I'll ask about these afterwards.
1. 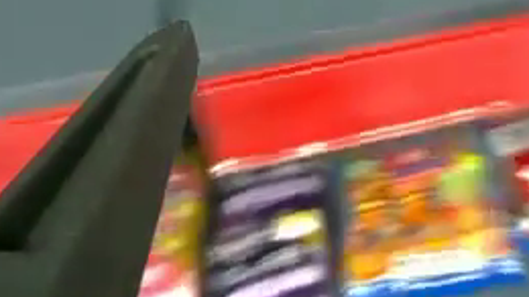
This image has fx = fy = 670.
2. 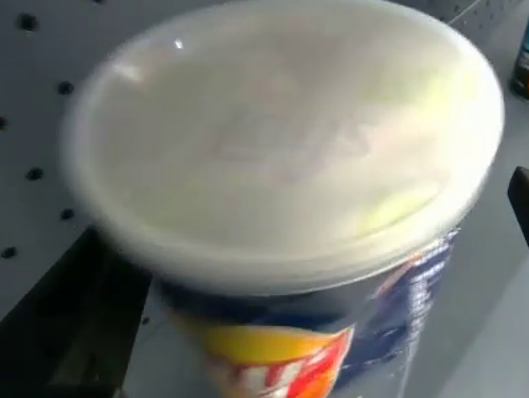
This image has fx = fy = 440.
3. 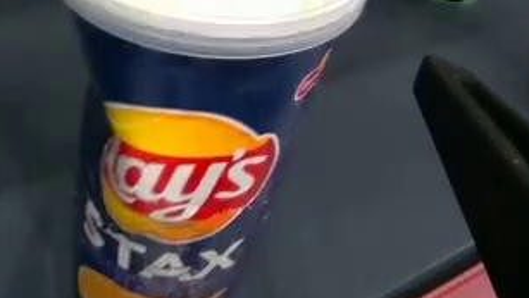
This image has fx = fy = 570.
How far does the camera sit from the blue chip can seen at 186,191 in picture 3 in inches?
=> 5.2
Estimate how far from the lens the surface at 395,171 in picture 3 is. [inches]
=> 14.5
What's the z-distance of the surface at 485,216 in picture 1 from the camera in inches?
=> 24.0
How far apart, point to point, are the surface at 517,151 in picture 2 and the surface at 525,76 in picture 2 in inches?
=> 2.7
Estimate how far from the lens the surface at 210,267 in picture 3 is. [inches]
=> 6.4
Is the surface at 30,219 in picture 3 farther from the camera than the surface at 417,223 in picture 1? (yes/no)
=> No
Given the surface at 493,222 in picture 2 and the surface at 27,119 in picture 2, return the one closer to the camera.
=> surface at 27,119 in picture 2
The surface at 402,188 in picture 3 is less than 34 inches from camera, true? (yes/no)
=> Yes
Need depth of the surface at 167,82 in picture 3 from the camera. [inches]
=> 4.2
